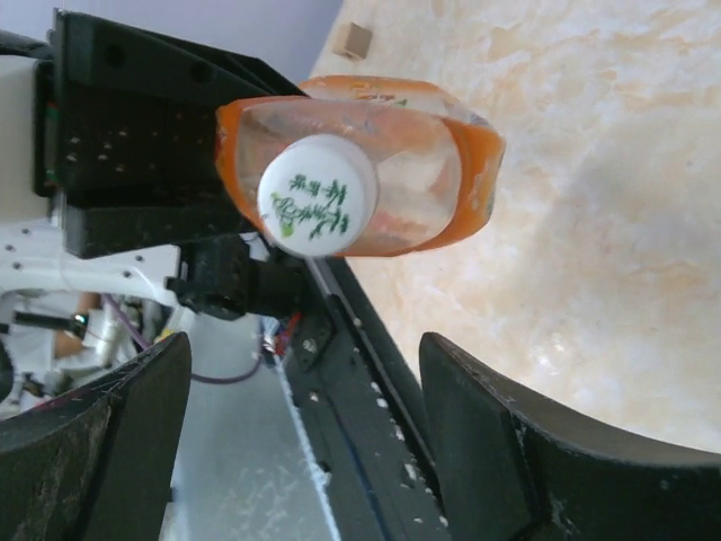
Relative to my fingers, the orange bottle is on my right.
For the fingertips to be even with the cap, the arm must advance 1.3cm.
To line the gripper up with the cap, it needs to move 0.3cm to the right.
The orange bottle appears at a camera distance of 12.1cm.
